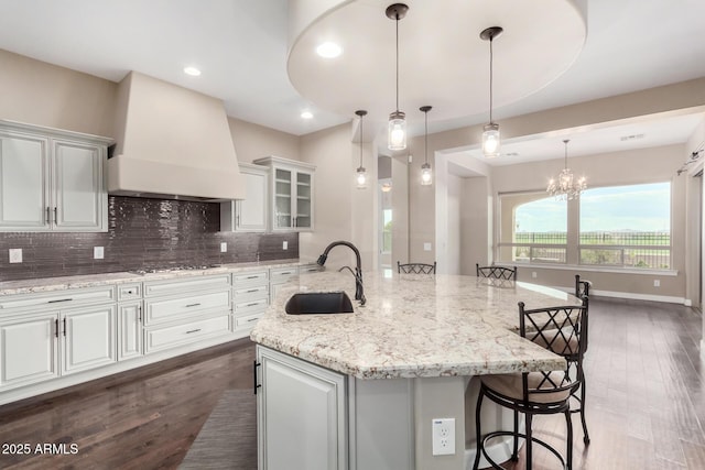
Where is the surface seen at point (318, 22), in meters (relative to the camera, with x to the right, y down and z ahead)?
(-0.16, -1.01, 1.62)

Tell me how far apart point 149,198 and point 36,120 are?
1.10 metres

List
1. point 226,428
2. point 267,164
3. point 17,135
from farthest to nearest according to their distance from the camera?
point 267,164 > point 17,135 > point 226,428

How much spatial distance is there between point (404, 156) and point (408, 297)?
11.8ft

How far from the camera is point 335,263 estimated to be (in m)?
4.87

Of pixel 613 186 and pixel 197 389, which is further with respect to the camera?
pixel 613 186

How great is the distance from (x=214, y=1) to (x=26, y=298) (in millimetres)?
2553

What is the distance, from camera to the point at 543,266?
752 centimetres

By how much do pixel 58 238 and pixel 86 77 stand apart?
1.55m

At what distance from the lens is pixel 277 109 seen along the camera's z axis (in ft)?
13.7

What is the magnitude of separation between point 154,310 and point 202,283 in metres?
0.52

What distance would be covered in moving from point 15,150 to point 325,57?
2664mm

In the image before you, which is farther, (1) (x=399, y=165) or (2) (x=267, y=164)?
(1) (x=399, y=165)

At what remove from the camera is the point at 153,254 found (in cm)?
378

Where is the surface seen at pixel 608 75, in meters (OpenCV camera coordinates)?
(2.37, -1.48, 3.15)

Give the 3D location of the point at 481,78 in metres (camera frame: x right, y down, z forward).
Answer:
(0.87, -1.05, 2.29)

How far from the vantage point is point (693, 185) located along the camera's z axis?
18.6 ft

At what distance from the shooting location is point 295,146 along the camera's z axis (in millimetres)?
5324

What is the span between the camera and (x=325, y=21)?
1.62 metres

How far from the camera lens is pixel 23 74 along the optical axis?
115 inches

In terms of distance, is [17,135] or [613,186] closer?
[17,135]

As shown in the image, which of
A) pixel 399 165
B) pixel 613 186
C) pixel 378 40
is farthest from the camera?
pixel 613 186

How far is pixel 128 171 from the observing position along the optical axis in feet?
10.0
